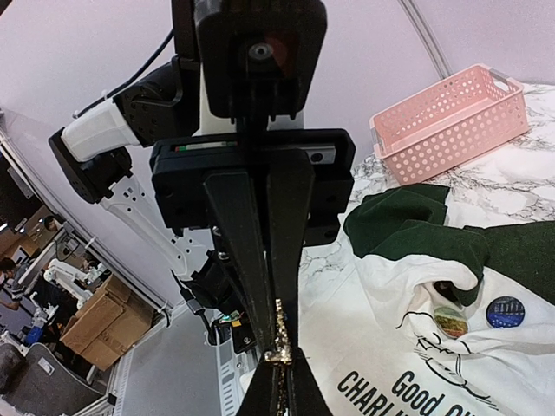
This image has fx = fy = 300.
Is the smaller badge near (452, 322) to your left, gripper-wise? Answer in JSON.

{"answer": false}

With 200 millimetres more along my pointing direction, would I still be short of the smaller badge near (452, 322)? Answer in JSON.

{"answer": false}

For the blue round badge near (506, 311), what's the left/right correction for the gripper in millimetres? Answer in JSON. Positive means right.

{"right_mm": 232}

Measured only along the gripper's pointing direction, how far away from the fingertips is the blue round badge near (506, 311) in millimetres? Answer in JSON.

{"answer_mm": 98}

